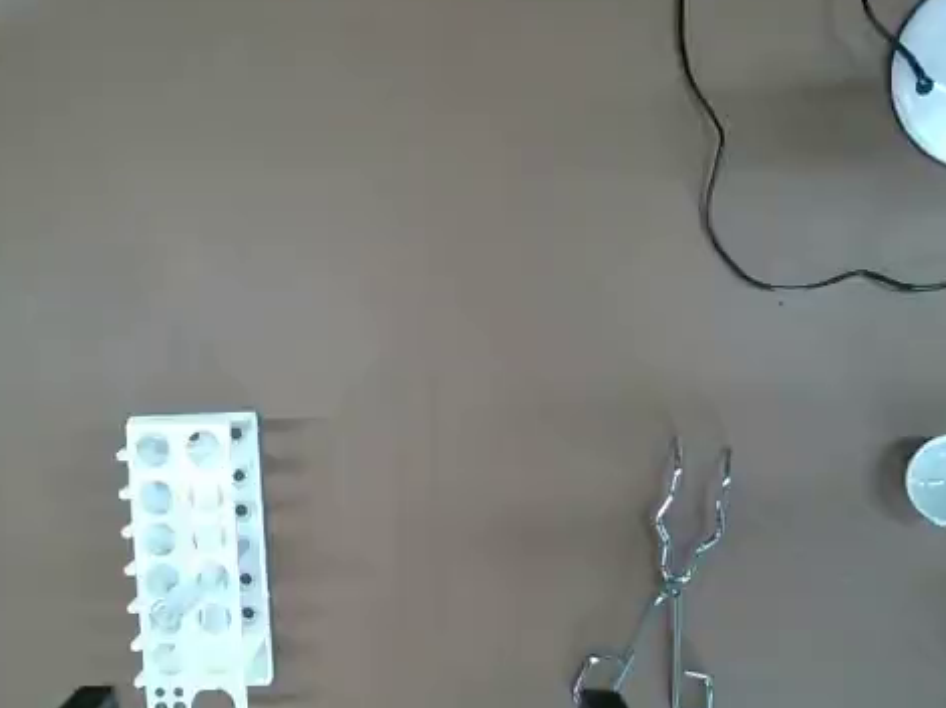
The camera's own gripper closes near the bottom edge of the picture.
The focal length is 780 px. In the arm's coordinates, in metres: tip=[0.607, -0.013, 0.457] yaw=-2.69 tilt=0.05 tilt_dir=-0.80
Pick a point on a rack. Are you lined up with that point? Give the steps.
Rack: pixel (196, 576)
Going straight down, the gripper lands at: (404, 464)
Gap right in the picture ≈ -0.139 m
Gap up in the picture ≈ -0.067 m
Picture right, in the arm's axes = (cos(yaw), sin(yaw)) = (cos(-2.69), sin(-2.69)) = (-0.900, -0.436)
Picture up, in the arm's axes = (-sin(yaw), cos(yaw)) = (0.436, -0.900)
Move = gap right * picture right + gap up * picture up = -0.139 * (-0.900, -0.436) + (-0.067) * (0.436, -0.900) = (0.096, 0.121) m
New position = tip + move = (0.607, -0.013) + (0.096, 0.121) = (0.703, 0.108) m
Distance to move = sqrt(0.096^2 + 0.121^2) = 0.154 m
Lined up (within 0.02 m)? 0.154 >= 0.02, so no
